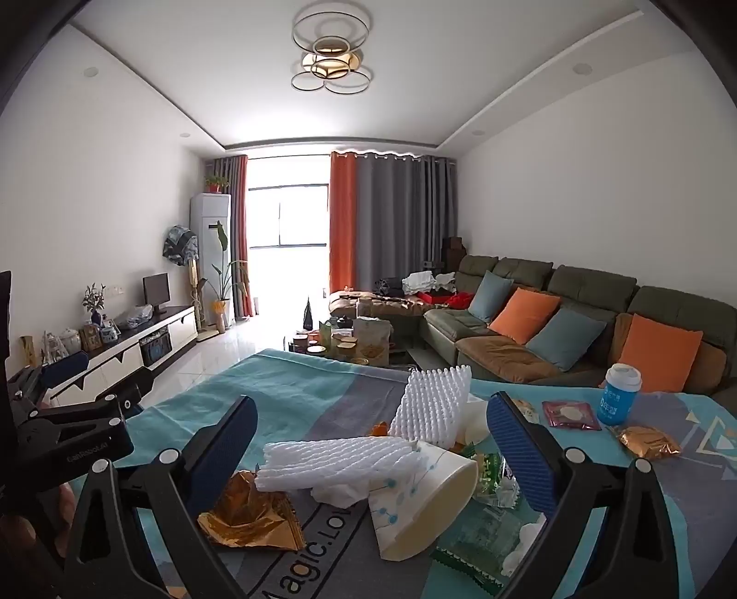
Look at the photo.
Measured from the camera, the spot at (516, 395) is 35 cm away.
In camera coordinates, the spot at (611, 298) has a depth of 112 cm.
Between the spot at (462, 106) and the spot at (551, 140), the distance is 107 cm.
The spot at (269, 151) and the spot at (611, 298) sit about 393 cm from each other.
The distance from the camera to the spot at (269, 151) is 311 cm.
